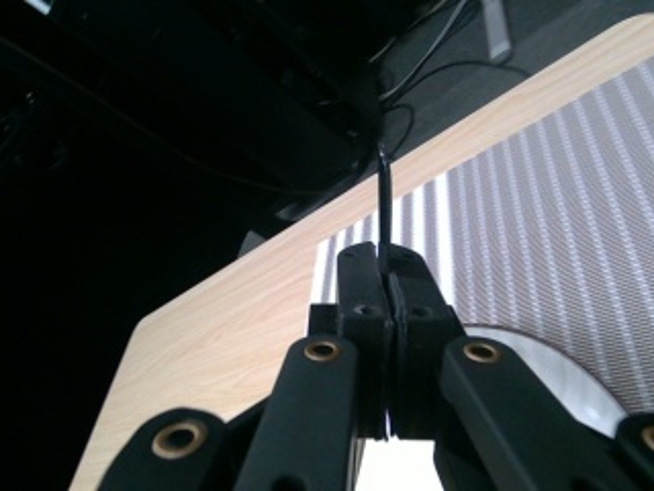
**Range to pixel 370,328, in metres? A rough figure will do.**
0.08 m

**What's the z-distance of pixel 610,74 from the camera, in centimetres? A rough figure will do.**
28 cm

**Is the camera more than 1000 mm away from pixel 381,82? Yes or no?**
Yes

